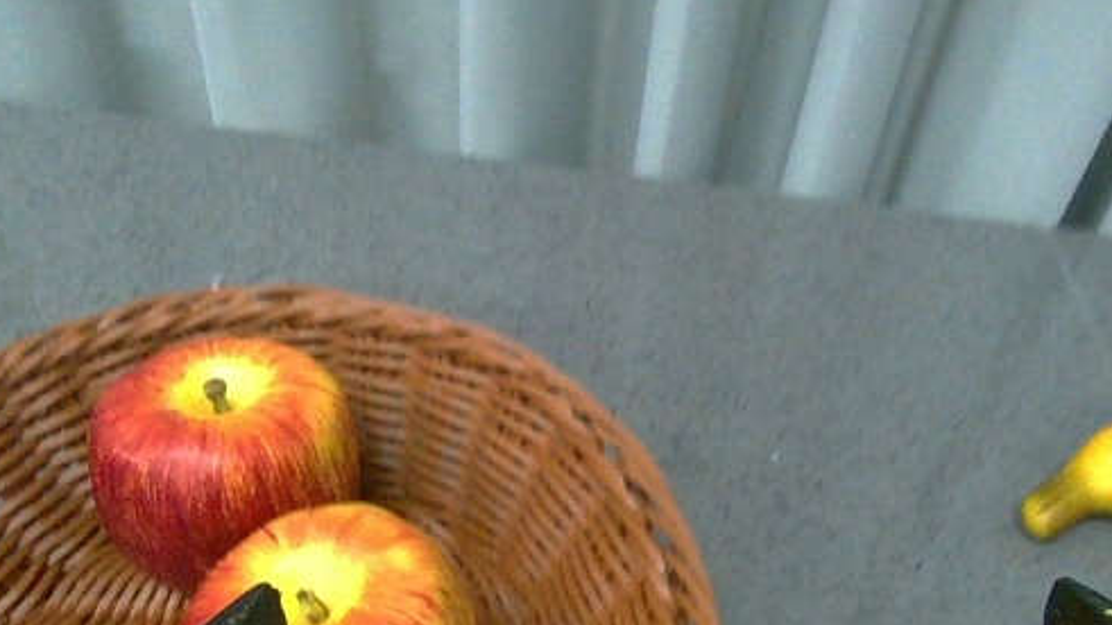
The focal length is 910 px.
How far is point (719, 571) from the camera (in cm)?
30.9
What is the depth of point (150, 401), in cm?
23.7
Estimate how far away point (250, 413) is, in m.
0.236
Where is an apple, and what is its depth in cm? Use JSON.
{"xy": [223, 435], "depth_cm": 23.1}
